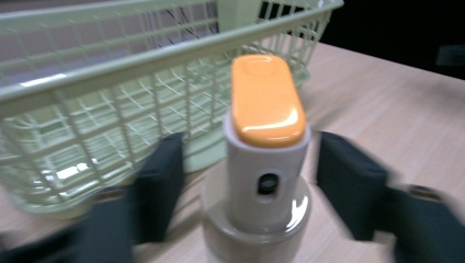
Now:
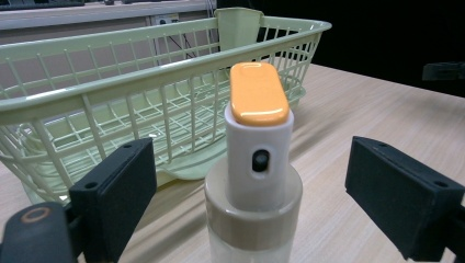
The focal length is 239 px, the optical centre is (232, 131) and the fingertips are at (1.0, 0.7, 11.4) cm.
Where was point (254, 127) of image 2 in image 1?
[260, 148]
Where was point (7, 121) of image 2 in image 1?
out of view
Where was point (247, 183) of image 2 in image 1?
[250, 207]
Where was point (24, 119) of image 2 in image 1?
out of view
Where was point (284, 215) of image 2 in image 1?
[290, 237]
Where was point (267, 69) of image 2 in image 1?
[276, 65]
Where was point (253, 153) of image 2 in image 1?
[259, 178]
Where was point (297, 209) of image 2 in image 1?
[305, 227]
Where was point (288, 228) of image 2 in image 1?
[294, 248]
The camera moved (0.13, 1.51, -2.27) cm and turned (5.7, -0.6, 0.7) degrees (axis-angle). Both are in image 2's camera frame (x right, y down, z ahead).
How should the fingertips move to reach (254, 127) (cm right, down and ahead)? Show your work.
Match in image 1: (260, 148)
Lens distortion: small
Without the rotation = (260, 148) rotated by (-5.7, 0.6, -0.7) degrees = (263, 172)
Parallax in y = 172 - 127 = 45 px
Pixels from centre = 172 - 131 = 41 px
Depth = (focal length · move down - pixels from centre · move ahead) / parallax = (239 · 1.51 - 41 · (-2.27)) / 45 = (360.89 - (-93.07)) / 45 = 453.96 / 45 = 10.1 cm
Right of the camera = (x - centre x) · depth / focal length = (254 - 232) · 10.1 / 239 = 0.9 cm
Down from the camera = (y - centre y) · depth / focal length = (127 - 131) · 10.1 / 239 = -0.2 cm
From the fingertips = (right, down, depth) - fingertips = (0.9, -0.2, 10.1) - (1.0, 0.7, 11.4) = (-0.1, -0.9, -1.3) cm
Would the fingertips close on that exact spot? maybe
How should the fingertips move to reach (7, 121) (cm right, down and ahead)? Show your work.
Match in image 1: out of view, so can't triangulate
Estimated depth ≈ 14.4 cm
Right of the camera ≈ -13.7 cm
Down from the camera ≈ -0.7 cm
From the fingertips = (right, down, depth) - fingertips = (-13.7, -0.7, 14.4) - (1.0, 0.7, 11.4) = (-14.7, -1.4, 3.0) cm
Would the fingertips close on that exact spot? no
